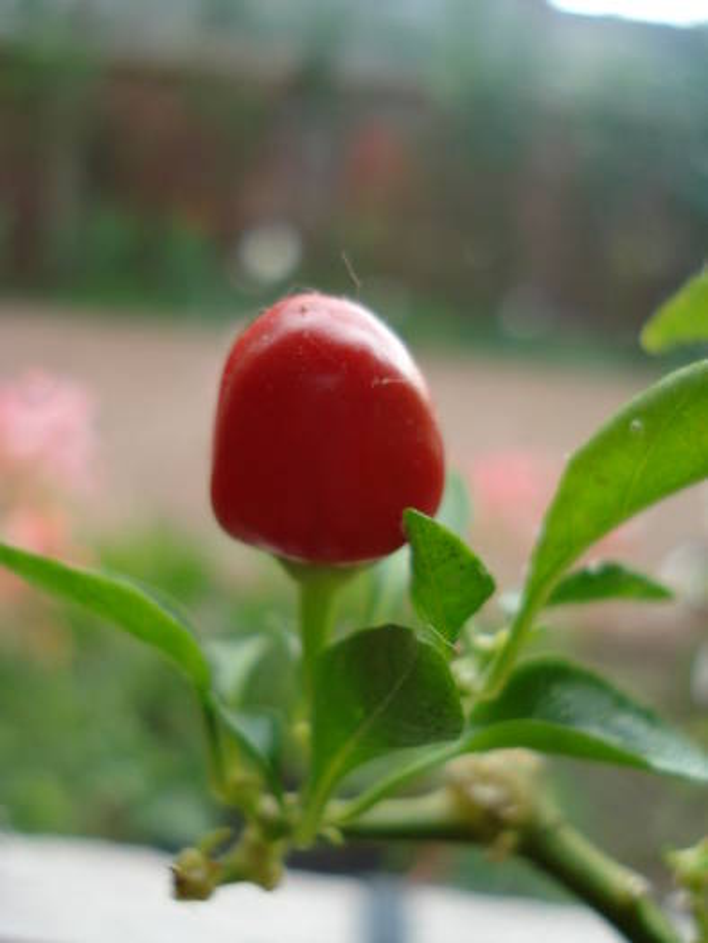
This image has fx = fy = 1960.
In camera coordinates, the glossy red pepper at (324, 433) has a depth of 14 centimetres.
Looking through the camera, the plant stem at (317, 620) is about 15 centimetres away.
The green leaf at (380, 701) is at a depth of 14 centimetres.
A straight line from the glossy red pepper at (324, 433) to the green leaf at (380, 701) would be 2 centimetres long.
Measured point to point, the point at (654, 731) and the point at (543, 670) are 1 centimetre apart.
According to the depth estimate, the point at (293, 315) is 14 centimetres from the camera.
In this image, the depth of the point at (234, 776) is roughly 16 centimetres.
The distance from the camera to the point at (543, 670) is 15 centimetres.
